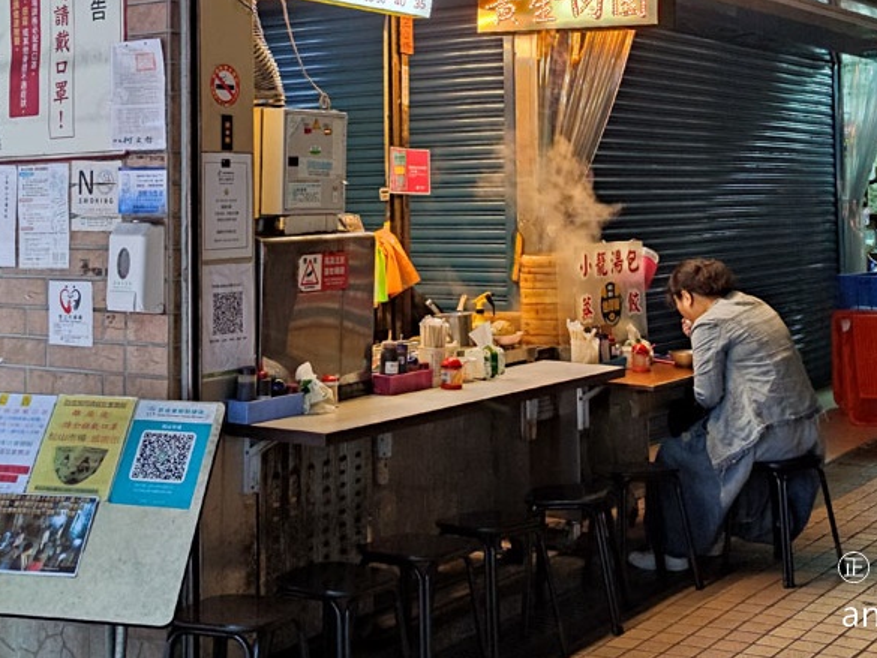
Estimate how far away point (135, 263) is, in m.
4.453
